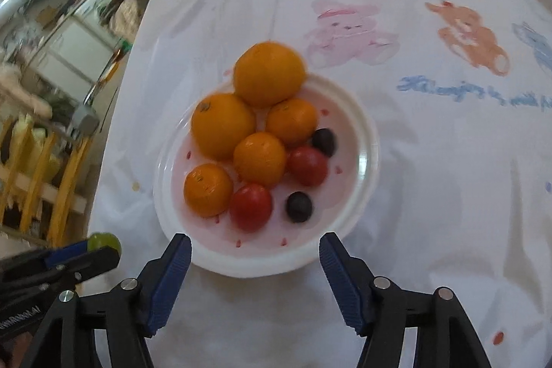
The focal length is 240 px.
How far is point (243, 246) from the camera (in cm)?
17.8
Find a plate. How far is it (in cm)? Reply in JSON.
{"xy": [284, 246], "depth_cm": 16.4}
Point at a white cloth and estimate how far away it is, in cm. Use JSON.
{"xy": [452, 137], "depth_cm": 13.8}
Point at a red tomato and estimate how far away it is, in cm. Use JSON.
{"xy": [250, 208], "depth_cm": 16.7}
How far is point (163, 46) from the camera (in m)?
0.306
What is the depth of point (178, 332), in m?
0.164
